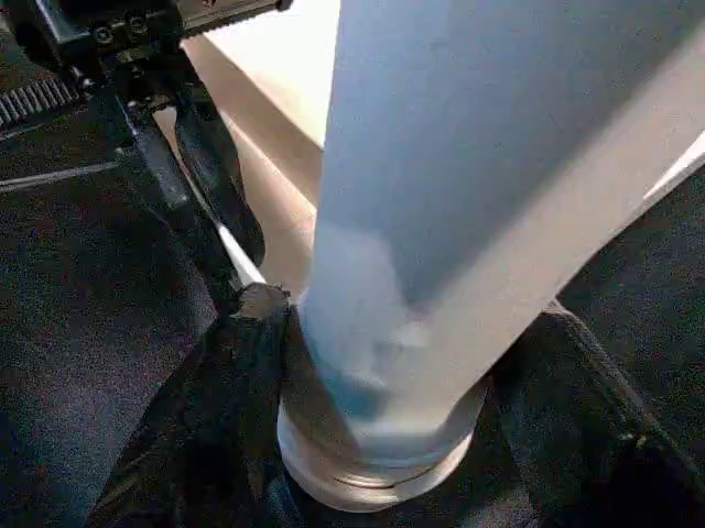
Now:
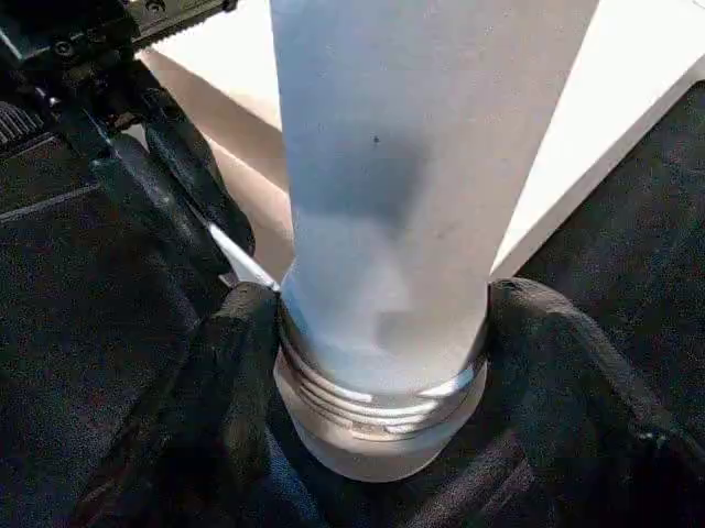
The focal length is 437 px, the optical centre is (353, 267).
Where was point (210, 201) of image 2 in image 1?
[231, 204]
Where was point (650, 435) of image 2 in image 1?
on the gripper
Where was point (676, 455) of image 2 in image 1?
on the gripper
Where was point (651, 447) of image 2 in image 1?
on the gripper
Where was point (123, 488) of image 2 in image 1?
on the gripper
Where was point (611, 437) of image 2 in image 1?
on the gripper
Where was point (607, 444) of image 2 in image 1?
on the gripper
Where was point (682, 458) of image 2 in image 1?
on the gripper
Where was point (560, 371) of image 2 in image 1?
on the gripper
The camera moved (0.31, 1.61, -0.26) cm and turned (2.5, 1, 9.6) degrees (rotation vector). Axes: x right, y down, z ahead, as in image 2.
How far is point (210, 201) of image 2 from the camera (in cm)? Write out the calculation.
Same point in image 1: (231, 204)
Lens distortion: small
Corrected for the turn = (231, 204) rotated by (-2.5, -1, -9.6) degrees = (216, 245)
Disparity in y = 245 - 201 = 44 px
Pixels from centre = 245 - 267 = -22 px
Depth = (focal length × move down - pixels from centre × move ahead) / disparity = (437 × 1.61 - (-22) × (-0.26)) / 44 = (703.57 - 5.72) / 44 = 697.85 / 44 = 15.9 cm
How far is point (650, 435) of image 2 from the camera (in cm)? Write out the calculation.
Same point in image 1: it moves with the camera, so can't triangulate
Depth by eye ≈ 5.8 cm
